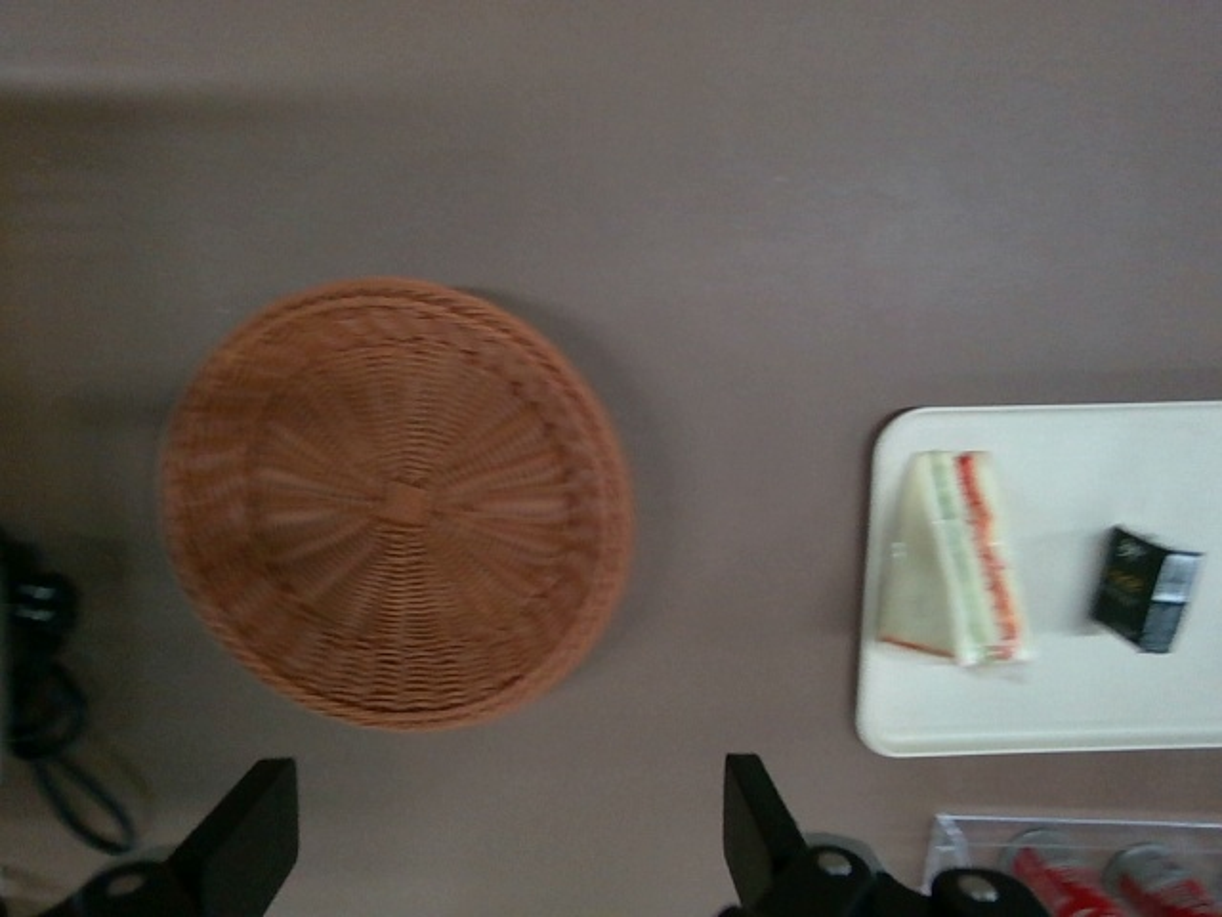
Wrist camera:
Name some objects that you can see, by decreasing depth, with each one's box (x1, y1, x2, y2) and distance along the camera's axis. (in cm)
1. red soda can: [1001, 827, 1127, 917]; 57.9 cm
2. clear plastic bin: [924, 814, 1222, 902]; 57.6 cm
3. white tray: [857, 401, 1222, 757]; 51.5 cm
4. round wicker basket: [162, 279, 632, 730]; 50.4 cm
5. small black box: [1092, 527, 1201, 653]; 48.4 cm

